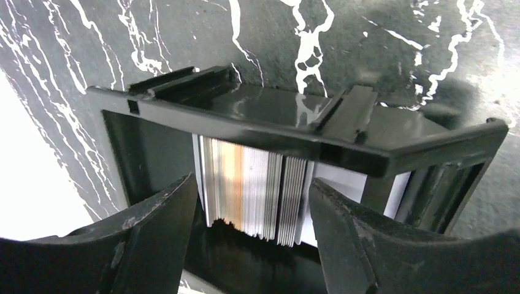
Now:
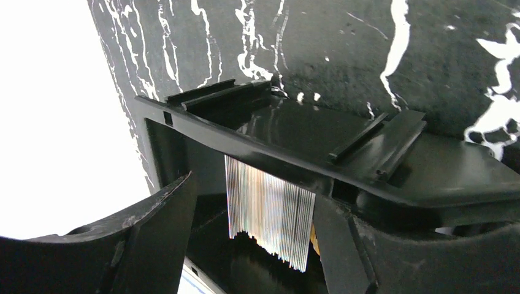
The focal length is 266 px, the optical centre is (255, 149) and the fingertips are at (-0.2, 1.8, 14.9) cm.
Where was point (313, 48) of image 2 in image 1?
[182, 31]
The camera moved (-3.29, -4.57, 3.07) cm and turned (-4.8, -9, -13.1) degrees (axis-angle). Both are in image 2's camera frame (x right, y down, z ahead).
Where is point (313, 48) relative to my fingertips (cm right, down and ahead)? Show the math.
In image 1: (182, 31)
Lens distortion: small
Without the rotation = (182, 31) rotated by (4.8, 9, 13.1) degrees = (254, -3)
Parallax in x = 254 - 313 = -59 px
Pixels from centre = 254 - 255 = -1 px
Depth = (focal length * move right - pixels from centre * move ahead) / parallax = (266 * (-3.29) - (-1) * 3.07) / (-59) = (-875.14 - (-3.07)) / (-59) = -872.07 / (-59) = 14.8 cm
Right of the camera = (x - centre x) * depth / focal length = (313 - 255) * 14.8 / 266 = 3.2 cm
Down from the camera = (y - centre y) * depth / focal length = (48 - 149) * 14.8 / 266 = -5.6 cm
From the fingertips = (right, down, depth) - fingertips = (3.2, -5.6, 14.8) - (-0.2, 1.8, 14.9) = (3.4, -7.4, -0.1) cm
If I closed now, would that point be between the fingertips? no
